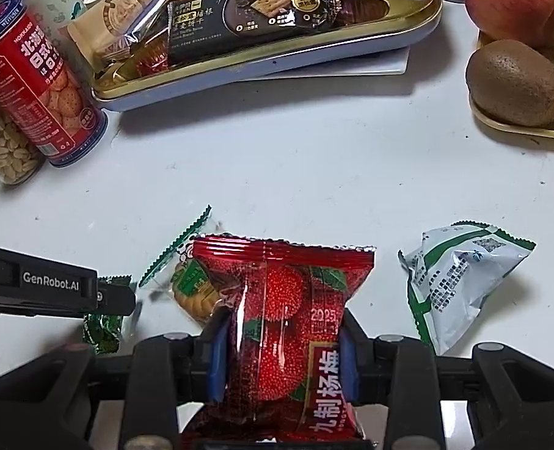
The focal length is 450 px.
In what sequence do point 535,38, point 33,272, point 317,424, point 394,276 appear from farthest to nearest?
point 535,38
point 394,276
point 33,272
point 317,424

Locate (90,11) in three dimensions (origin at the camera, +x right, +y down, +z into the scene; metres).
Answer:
(-0.173, -0.193, 0.361)

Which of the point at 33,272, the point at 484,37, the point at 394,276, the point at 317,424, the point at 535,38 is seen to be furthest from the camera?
the point at 484,37

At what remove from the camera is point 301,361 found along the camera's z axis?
0.114 metres

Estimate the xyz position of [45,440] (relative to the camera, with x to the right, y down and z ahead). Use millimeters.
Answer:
(-32, 31, 53)

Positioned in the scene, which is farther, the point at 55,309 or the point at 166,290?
the point at 166,290

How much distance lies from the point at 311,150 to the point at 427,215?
0.096 meters

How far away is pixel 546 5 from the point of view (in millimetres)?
235

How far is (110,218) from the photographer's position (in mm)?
338

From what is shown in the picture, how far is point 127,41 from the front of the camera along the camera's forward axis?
1.102 ft

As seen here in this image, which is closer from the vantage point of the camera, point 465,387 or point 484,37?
point 465,387

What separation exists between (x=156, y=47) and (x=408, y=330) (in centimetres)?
29.4

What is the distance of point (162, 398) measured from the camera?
0.229 feet

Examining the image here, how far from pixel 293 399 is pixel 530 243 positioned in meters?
0.130

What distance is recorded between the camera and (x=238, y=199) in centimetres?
30.3

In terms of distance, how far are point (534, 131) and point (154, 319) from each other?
0.256 m

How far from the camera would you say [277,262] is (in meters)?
0.125

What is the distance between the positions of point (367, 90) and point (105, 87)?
0.215 meters

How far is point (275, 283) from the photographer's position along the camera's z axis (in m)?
0.123

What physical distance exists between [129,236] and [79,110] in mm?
151

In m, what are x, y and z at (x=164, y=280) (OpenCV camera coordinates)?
(-0.070, 0.035, 0.279)

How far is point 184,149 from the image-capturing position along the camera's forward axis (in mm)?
355
